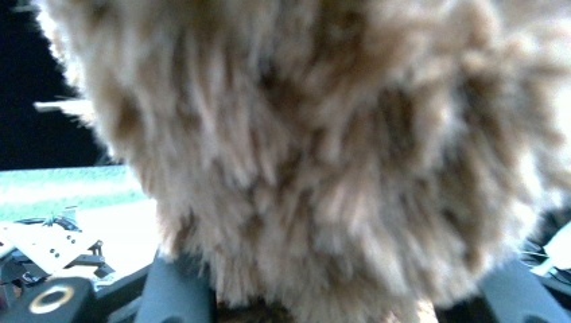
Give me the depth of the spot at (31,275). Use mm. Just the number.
307
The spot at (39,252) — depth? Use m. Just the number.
0.315
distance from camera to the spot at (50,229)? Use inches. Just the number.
13.1
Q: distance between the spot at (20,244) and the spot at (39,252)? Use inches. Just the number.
0.8
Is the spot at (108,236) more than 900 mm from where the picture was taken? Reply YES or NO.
NO
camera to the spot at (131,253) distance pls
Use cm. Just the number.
46.6
